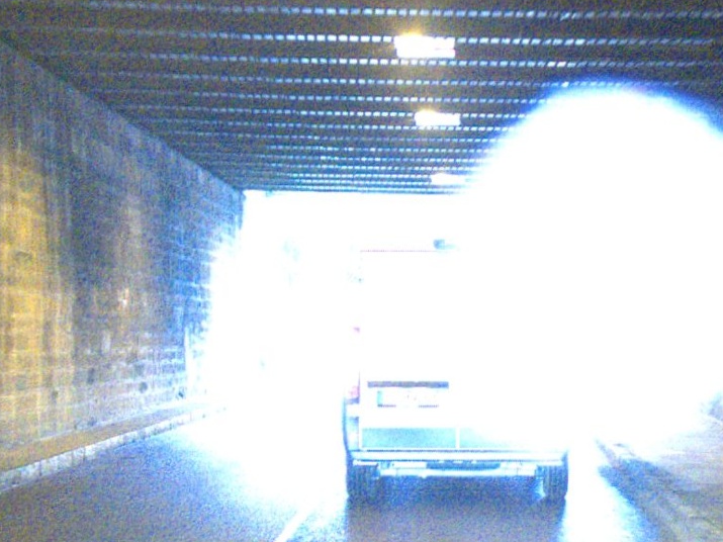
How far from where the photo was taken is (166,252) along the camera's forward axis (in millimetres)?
26995

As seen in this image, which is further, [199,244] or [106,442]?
[199,244]

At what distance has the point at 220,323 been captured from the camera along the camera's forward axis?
107 ft

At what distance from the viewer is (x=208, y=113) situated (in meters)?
25.7

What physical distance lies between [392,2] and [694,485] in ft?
18.7

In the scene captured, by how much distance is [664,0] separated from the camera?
16331 mm

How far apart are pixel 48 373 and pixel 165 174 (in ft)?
27.1

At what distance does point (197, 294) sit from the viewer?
97.7 ft

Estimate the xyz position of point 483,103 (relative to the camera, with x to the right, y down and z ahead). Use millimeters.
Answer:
(1796, -2336, 23969)

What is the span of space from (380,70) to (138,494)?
785 centimetres

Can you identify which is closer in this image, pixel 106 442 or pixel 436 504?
pixel 436 504

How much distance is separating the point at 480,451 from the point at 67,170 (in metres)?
8.93

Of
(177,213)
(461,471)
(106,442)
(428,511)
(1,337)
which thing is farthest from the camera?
(177,213)

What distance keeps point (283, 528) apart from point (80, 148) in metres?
10.2

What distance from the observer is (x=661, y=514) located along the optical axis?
12.9 m

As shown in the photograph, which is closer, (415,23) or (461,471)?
(461,471)

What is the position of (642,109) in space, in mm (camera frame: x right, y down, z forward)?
(4115, -2248, 23695)

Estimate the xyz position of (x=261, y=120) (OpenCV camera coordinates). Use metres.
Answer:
(-1.53, -2.22, 25.64)

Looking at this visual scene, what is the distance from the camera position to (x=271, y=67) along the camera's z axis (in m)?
21.1

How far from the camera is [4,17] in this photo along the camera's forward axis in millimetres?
18336

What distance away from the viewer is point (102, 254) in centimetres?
2232

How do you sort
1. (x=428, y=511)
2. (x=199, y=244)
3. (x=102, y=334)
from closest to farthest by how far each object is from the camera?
(x=428, y=511)
(x=102, y=334)
(x=199, y=244)

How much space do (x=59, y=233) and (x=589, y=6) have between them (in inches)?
290
